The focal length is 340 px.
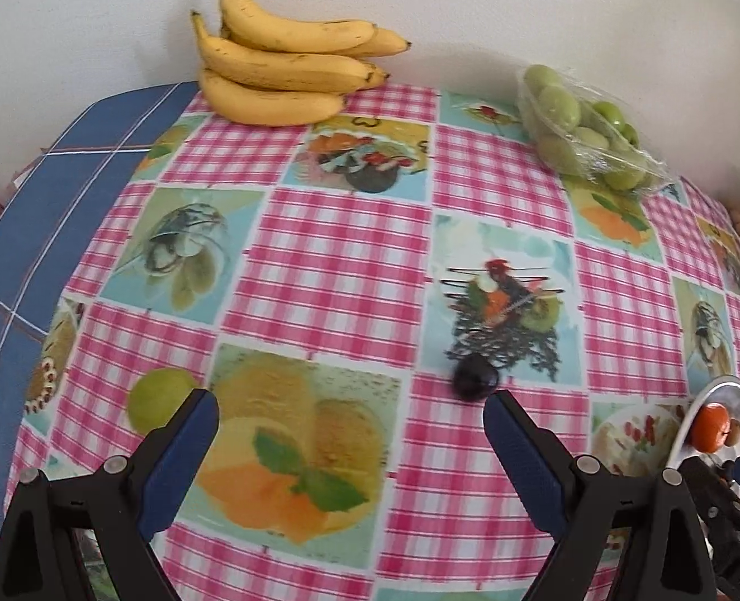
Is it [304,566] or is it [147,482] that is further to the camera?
[304,566]

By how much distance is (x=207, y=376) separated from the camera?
0.191m

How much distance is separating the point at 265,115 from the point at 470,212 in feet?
0.690

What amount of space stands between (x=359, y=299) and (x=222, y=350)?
9.3 centimetres

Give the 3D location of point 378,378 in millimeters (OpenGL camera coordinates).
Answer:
(5, -45, -196)

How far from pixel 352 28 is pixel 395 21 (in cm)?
7.5

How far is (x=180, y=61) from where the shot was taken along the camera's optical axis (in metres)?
0.341

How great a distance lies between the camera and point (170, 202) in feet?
0.827

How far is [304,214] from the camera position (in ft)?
0.809

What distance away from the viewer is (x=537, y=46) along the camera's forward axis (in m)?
0.274

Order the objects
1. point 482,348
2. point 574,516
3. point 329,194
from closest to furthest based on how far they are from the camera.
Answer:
point 574,516, point 482,348, point 329,194

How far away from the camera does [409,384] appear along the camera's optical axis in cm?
19.5

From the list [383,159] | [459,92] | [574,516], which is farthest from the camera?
[459,92]

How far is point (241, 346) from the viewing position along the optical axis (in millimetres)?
201

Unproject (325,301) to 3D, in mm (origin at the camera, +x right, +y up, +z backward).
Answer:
(-29, 0, -217)

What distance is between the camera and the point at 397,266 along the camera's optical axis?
0.753ft

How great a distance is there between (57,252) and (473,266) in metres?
0.381

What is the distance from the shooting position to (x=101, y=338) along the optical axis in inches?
7.74

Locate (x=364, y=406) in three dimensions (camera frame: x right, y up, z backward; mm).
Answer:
(-3, -60, -189)

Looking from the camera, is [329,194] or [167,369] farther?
[329,194]

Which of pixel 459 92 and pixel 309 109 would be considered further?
pixel 459 92

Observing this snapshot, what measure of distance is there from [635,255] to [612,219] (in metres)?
0.041

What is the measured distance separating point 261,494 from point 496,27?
0.467 meters
